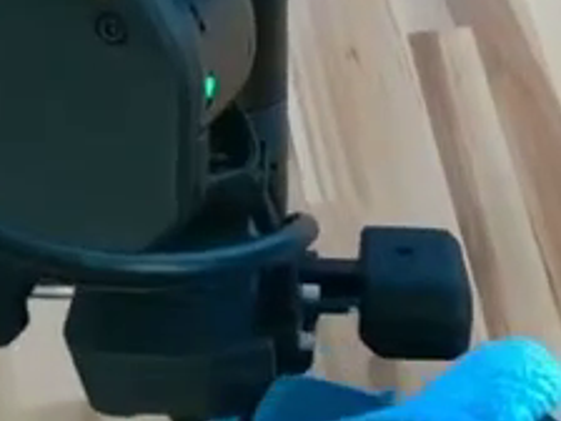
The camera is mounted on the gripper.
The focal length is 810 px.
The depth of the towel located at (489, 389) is 3.7 in.
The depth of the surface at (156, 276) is 7.0 in.
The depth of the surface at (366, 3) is 22.3 in.
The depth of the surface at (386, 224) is 19.5 in.
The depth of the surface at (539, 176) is 19.8 in.
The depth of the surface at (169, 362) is 8.4 in.
